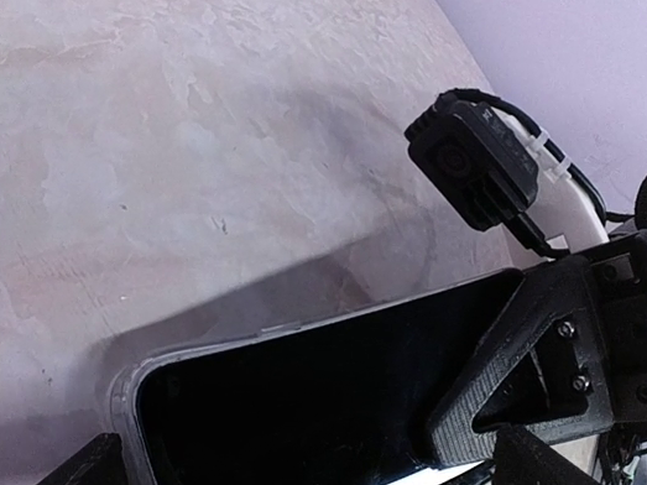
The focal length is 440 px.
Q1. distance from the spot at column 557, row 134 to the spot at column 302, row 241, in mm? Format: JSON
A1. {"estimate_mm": 593}

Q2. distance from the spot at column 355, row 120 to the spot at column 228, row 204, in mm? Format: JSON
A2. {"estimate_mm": 120}

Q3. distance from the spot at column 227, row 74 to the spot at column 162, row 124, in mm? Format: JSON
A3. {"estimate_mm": 51}

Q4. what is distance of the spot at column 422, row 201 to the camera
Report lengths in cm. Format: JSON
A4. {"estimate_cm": 26.5}

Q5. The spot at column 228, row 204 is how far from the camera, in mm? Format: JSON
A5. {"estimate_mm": 156}

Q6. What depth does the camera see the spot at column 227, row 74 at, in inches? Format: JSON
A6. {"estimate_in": 7.3}

